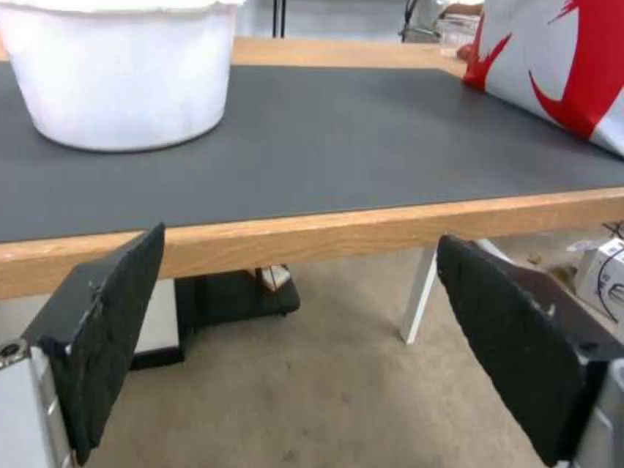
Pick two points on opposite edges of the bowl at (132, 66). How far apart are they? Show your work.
Real span ≈ 18.1 cm
Endpoints: (12, 66), (229, 66)
Span in the image = 229 − 12 = 217 px
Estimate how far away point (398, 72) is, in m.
0.620
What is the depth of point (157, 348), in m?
1.132
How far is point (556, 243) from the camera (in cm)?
183.4
